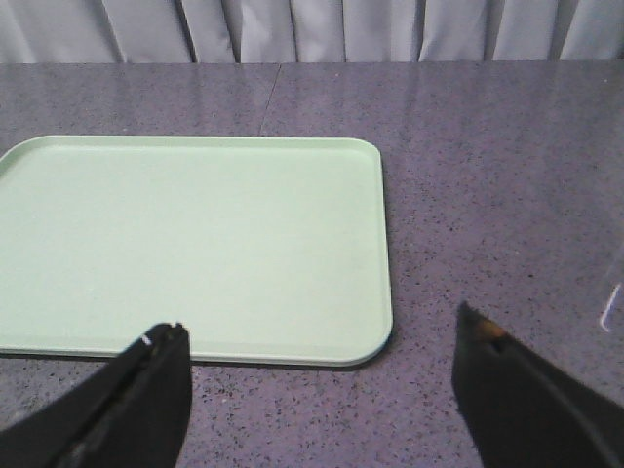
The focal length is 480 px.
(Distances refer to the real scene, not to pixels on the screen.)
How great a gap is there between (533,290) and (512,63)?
427 mm

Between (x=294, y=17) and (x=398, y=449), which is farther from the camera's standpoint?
(x=294, y=17)

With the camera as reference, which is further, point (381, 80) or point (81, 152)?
point (381, 80)

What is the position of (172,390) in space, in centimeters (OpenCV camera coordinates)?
(-3.0, 3.6, 10.5)

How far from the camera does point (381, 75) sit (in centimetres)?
64.8

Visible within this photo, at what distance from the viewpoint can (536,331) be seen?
31.6 cm

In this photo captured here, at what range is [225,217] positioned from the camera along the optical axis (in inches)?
16.19

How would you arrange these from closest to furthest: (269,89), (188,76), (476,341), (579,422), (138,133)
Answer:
(579,422) → (476,341) → (138,133) → (269,89) → (188,76)

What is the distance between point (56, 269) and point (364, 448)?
0.27m

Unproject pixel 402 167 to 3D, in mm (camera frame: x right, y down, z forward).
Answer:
(92, -55, 472)

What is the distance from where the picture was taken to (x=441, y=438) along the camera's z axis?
10.43 inches

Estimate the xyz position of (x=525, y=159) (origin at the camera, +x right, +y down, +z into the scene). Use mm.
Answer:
(213, -62, 475)

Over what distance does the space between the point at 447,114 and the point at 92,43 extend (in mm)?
519

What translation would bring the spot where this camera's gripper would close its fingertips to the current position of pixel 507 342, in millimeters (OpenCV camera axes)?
(36, -8, -21)

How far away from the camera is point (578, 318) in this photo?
1.060 feet

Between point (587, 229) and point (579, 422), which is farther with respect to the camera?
point (587, 229)

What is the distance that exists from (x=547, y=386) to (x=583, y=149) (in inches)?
18.88

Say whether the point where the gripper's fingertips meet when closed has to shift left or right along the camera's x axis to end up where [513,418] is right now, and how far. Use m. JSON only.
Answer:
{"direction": "right", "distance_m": 0.033}

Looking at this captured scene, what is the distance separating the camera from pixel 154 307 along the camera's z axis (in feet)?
1.12

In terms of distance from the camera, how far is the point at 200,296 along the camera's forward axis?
1.136 ft

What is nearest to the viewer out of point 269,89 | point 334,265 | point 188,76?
point 334,265

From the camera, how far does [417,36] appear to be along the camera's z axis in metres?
0.68

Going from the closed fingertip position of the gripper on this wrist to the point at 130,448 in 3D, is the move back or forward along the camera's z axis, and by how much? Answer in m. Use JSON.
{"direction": "back", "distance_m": 0.031}

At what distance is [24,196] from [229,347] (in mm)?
275

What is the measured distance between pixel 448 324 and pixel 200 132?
0.35 m

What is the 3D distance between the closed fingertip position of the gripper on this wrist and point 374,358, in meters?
0.20

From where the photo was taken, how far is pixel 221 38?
27.11 inches
